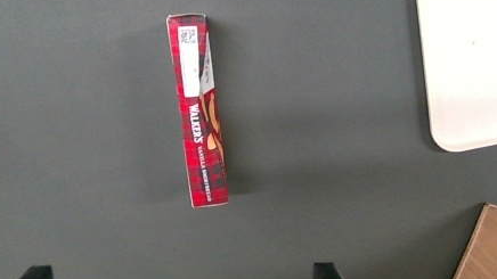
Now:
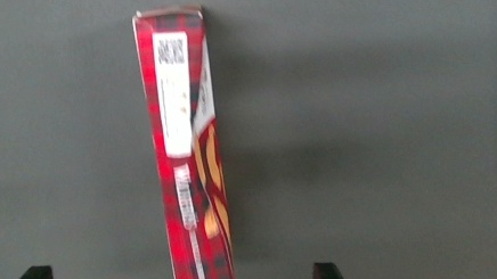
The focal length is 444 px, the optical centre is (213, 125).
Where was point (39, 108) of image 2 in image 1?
[98, 84]
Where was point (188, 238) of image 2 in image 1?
[197, 151]
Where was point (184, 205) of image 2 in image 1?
[195, 130]
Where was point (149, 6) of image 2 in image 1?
[174, 13]
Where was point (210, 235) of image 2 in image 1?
[211, 150]
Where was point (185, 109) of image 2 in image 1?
[196, 70]
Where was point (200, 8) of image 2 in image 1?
[205, 15]
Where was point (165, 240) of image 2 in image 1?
[181, 178]
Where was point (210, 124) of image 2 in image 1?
[211, 91]
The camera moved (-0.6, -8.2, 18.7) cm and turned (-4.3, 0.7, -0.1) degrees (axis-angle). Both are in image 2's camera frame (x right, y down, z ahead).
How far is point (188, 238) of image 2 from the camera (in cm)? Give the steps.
Same point in image 1: (197, 151)
Lens distortion: small
Without the rotation = (197, 151) rotated by (4.3, -0.7, 0.1) degrees = (192, 118)
Shift in y = 118 - 238 = -120 px
Pixels from centre = 118 - 125 = -7 px
Depth = (focal length · move down - pixels from centre · move ahead) / shift = (444 · (-8.2) - (-7) · 18.7) / (-120) = (-3640.8 - (-130.9)) / (-120) = -3509.9 / (-120) = 29.2 cm
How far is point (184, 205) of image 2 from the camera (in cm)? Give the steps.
Same point in image 1: (195, 130)
Lens distortion: small
Without the rotation = (195, 130) rotated by (4.3, -0.7, 0.1) degrees = (190, 97)
Shift in y = 97 - 205 = -108 px
Pixels from centre = 97 - 125 = -28 px
Depth = (focal length · move down - pixels from centre · move ahead) / shift = (444 · (-8.2) - (-28) · 18.7) / (-108) = (-3640.8 - (-523.6)) / (-108) = -3117.2 / (-108) = 28.9 cm
